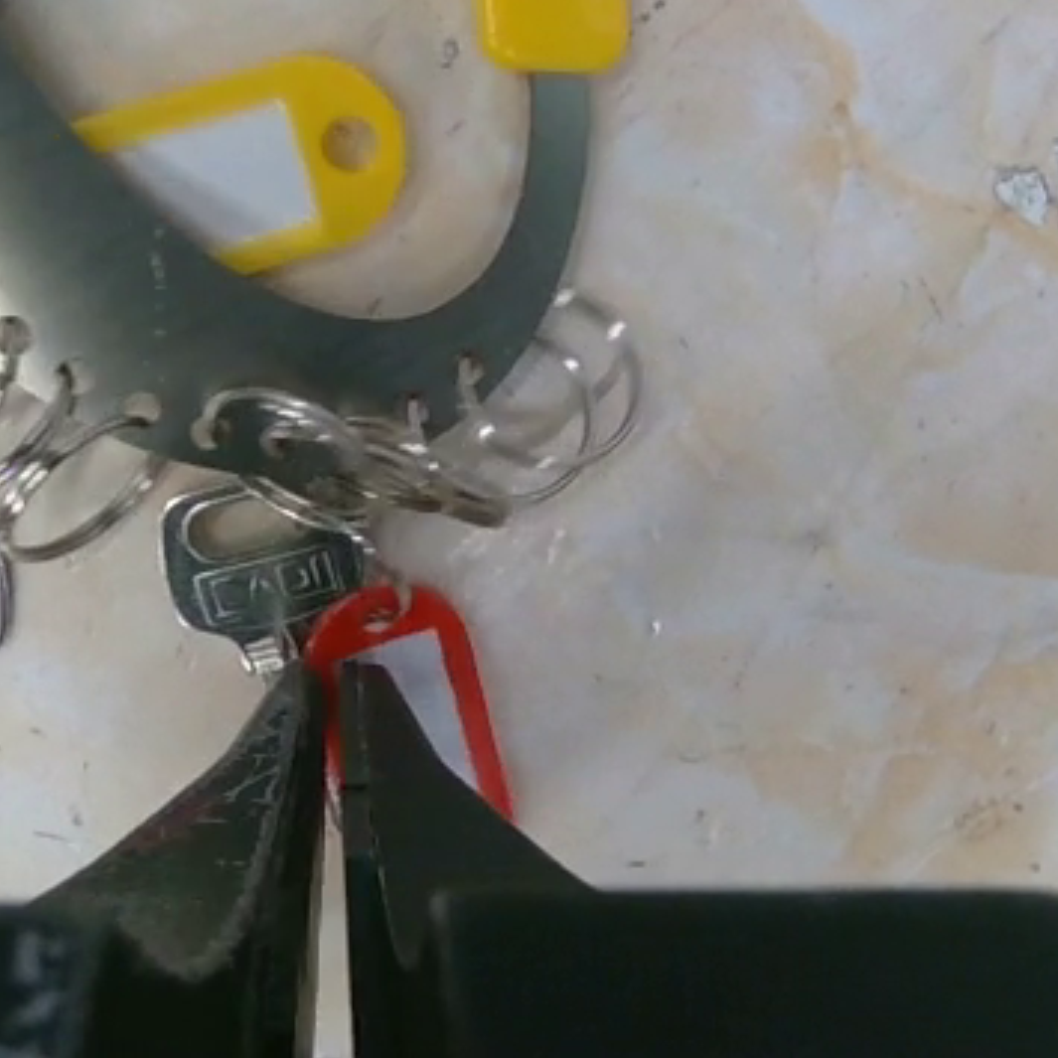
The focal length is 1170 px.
- Does the yellow tag at x=272, y=159 fit in 60 millimeters of space side to side? Return a boolean.
- True
- At what distance from the camera does the yellow tag at x=272, y=159 appear?
- 133 millimeters.
- How far back from the lens is the red-tagged key at x=418, y=642?
- 150 millimeters.
